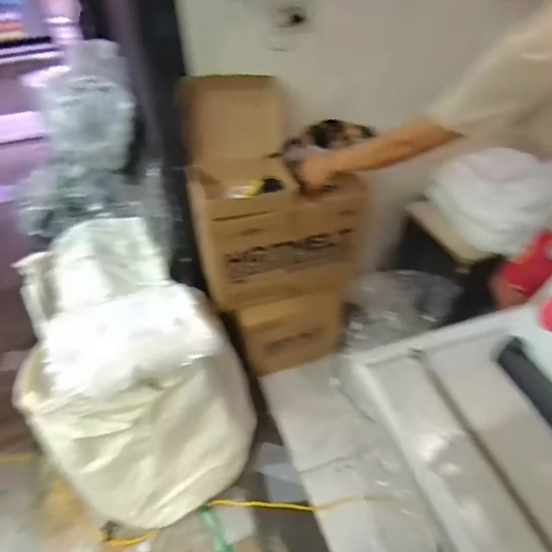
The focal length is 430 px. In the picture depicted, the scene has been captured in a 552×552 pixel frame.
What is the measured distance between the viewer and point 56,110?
2.199 metres

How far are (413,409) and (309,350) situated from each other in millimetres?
1110

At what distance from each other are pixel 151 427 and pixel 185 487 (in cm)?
24.3

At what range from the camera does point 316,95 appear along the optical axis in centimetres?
133.0

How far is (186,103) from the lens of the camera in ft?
4.266

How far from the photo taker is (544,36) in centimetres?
85.2

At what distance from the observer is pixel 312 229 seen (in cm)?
139.6

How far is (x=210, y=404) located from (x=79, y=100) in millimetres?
1756

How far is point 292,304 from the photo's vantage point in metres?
1.585

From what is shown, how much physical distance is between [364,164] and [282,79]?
417mm

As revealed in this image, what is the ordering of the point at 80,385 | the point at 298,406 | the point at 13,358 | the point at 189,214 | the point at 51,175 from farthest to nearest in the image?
the point at 51,175, the point at 13,358, the point at 298,406, the point at 189,214, the point at 80,385

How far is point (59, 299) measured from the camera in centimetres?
161.5

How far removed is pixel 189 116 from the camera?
4.339 feet

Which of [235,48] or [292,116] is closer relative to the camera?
[235,48]

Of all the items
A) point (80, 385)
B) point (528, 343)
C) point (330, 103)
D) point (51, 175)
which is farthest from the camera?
point (51, 175)

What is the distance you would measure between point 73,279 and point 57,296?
0.371ft

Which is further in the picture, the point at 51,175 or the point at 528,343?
the point at 51,175

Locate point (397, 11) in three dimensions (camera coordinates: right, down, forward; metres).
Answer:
(0.318, -0.689, 1.120)

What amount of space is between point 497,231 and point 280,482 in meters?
1.136

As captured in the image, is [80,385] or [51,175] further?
[51,175]

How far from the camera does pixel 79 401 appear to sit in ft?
3.932

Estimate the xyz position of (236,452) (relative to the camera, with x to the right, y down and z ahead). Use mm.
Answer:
(-132, 586, 1429)

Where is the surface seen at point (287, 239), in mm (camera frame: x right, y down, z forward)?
(37, -120, 1396)
